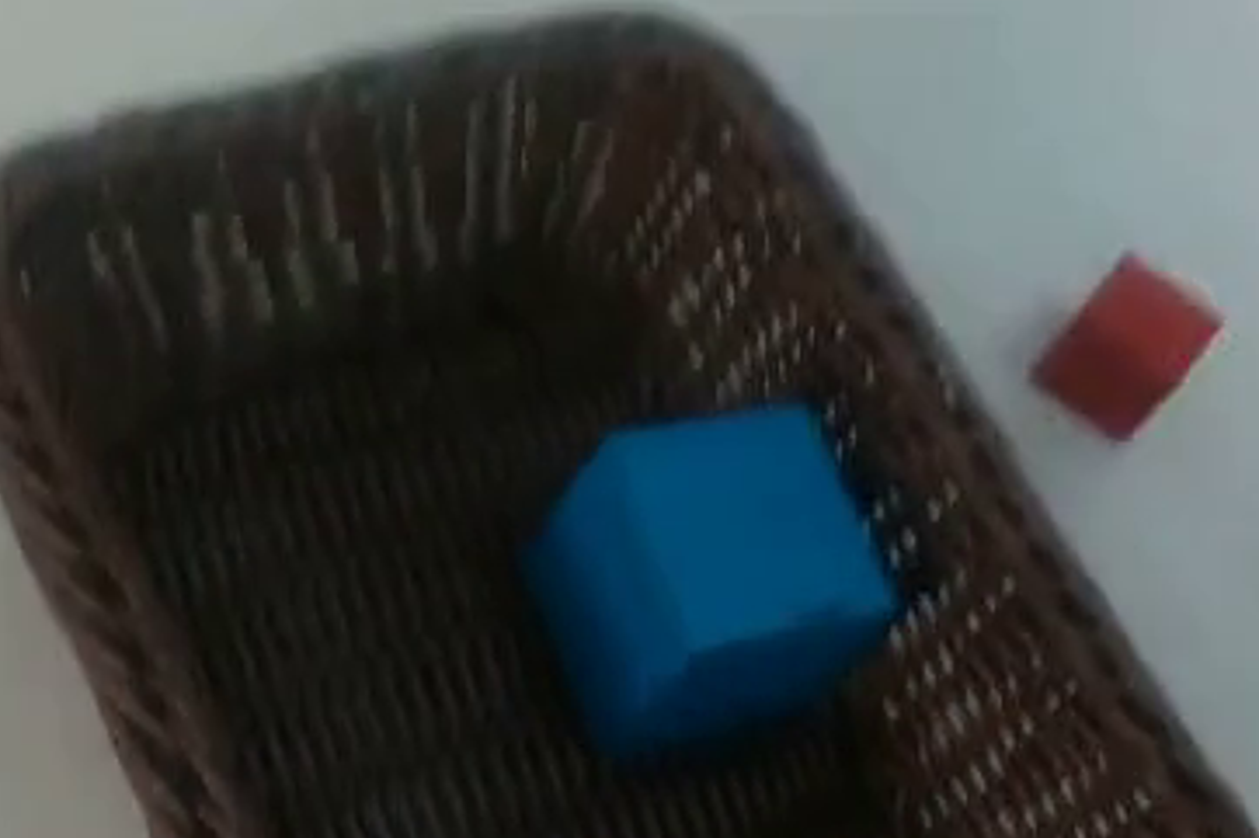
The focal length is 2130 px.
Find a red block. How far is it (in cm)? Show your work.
Location: (1142, 328)
Opposite edges: (1077, 411), (1177, 287)
Apparent size = sqrt((1177 - 1077)**2 + (411 - 287)**2) = 159 px
Actual size ~ 3.8 cm
Distance from the camera = focal length * actual size / apparent size = 2130 * 3.8 / 159 = 50.9 cm
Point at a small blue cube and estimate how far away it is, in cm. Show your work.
Location: (711, 582)
Opposite edges: (555, 631), (856, 514)
Apparent size = sqrt((856 - 555)**2 + (631 - 514)**2) = 323 px
Actual size ~ 6.8 cm
Distance from the camera = focal length * actual size / apparent size = 2130 * 6.8 / 323 = 44.8 cm
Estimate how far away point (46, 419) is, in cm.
40.4
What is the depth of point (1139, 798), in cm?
41.4
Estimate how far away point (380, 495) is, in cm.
47.5
